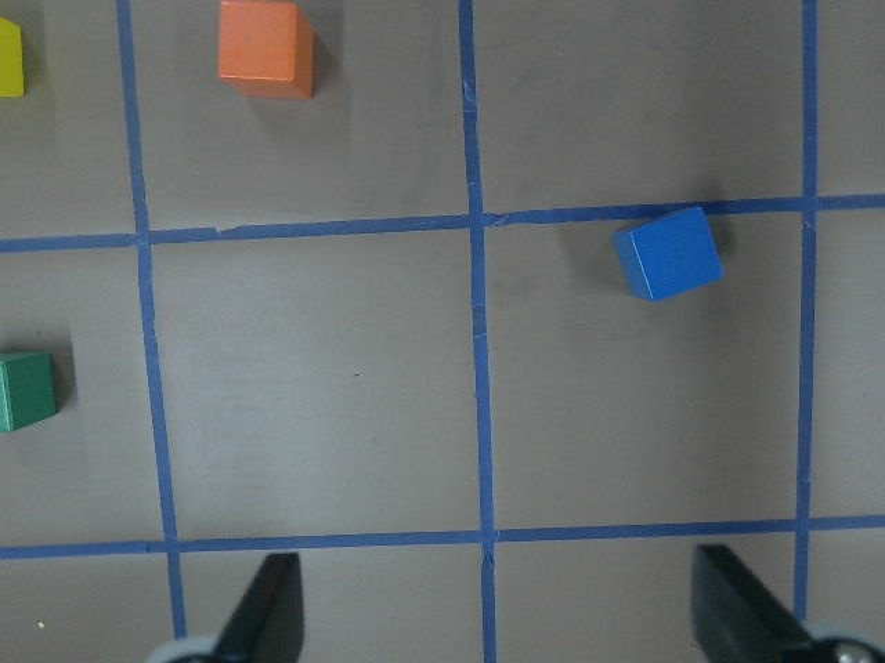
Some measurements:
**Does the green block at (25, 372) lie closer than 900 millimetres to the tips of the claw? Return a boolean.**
True

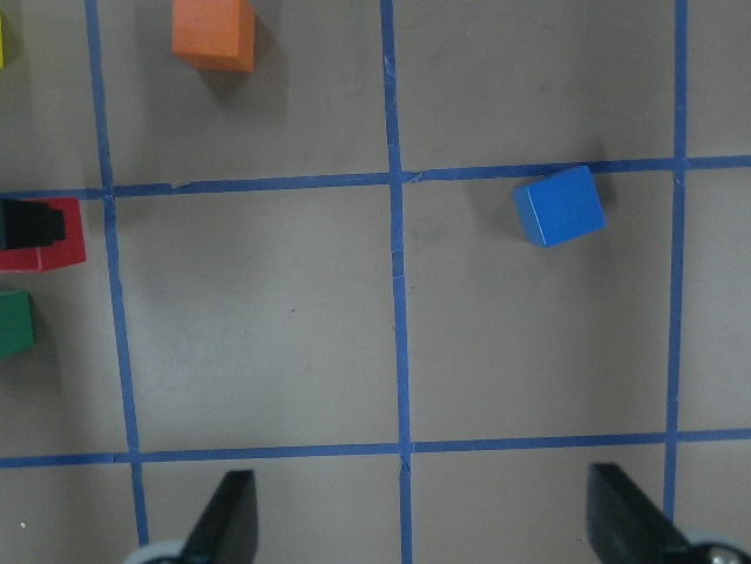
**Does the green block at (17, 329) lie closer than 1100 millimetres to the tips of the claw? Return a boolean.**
True

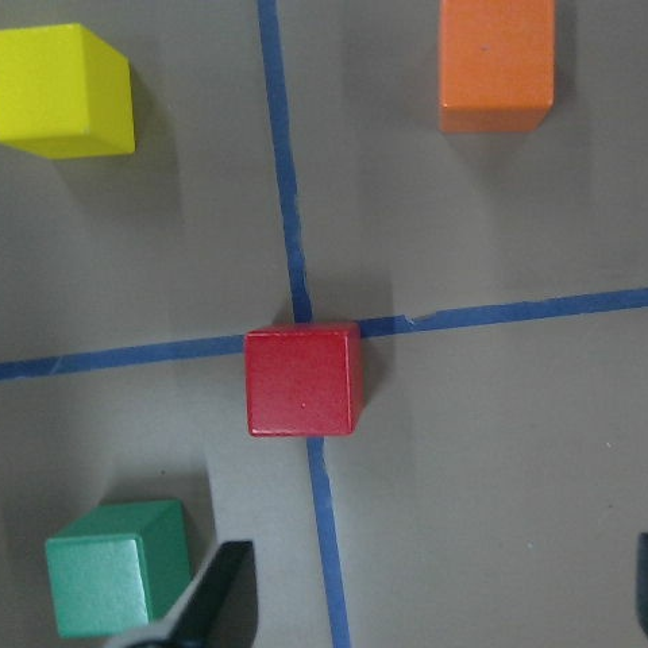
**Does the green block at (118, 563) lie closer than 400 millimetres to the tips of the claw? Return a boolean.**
True

